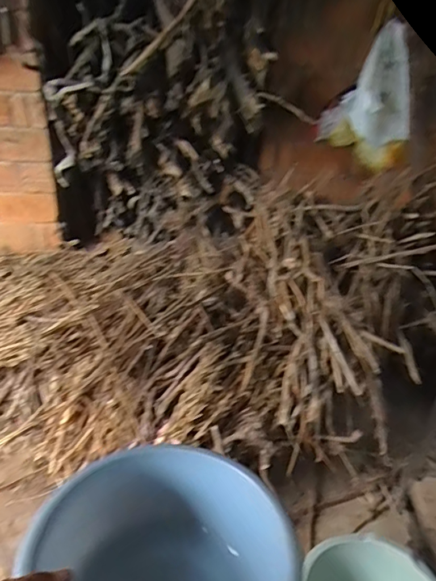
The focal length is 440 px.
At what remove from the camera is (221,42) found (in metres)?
1.348

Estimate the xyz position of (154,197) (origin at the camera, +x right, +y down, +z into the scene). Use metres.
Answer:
(-0.247, -0.365, 1.729)

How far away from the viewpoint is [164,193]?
5.464 feet

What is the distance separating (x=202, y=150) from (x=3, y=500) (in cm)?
130.8

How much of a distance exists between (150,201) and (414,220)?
3.230ft

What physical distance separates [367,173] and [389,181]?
241 millimetres

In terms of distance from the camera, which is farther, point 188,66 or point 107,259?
point 107,259

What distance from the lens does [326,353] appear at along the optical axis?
121.9cm

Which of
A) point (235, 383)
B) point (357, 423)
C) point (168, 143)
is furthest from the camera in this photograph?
point (168, 143)

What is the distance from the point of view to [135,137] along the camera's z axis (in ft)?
4.719

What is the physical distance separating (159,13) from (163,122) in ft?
1.203

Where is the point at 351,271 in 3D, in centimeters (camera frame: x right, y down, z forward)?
(38.9, -5.6, 129.1)

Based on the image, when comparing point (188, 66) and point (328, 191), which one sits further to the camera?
point (328, 191)

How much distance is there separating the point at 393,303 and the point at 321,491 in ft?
2.038

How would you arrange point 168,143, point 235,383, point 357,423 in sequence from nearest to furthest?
point 235,383 < point 357,423 < point 168,143

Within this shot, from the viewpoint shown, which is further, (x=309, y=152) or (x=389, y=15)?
(x=309, y=152)

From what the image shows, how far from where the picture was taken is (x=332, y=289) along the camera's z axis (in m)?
1.296

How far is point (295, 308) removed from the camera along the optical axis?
1227 mm

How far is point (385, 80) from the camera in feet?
4.566

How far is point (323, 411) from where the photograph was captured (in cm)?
126.6

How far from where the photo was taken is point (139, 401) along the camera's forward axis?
1212 mm

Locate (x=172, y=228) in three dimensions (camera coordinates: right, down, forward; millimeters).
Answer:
(-166, -226, 1623)

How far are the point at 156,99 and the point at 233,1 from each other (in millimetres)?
359
